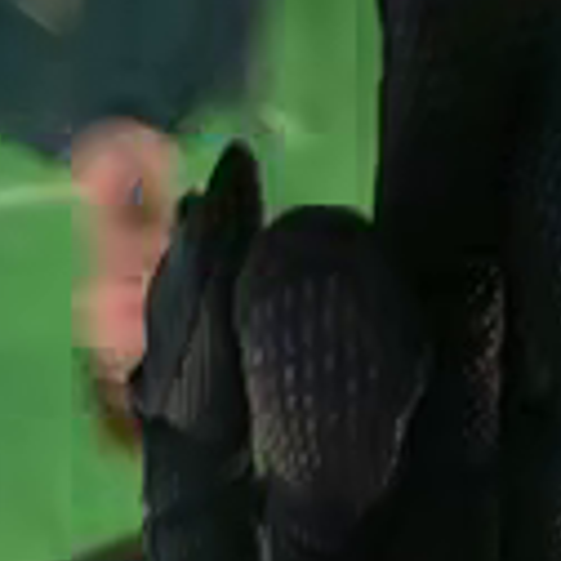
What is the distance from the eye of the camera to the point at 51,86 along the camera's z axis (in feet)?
2.295

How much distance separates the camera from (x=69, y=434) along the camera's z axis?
138.0 centimetres

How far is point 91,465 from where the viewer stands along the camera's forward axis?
141.8cm

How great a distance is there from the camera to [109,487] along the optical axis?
1.450 metres

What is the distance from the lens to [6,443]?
1319mm
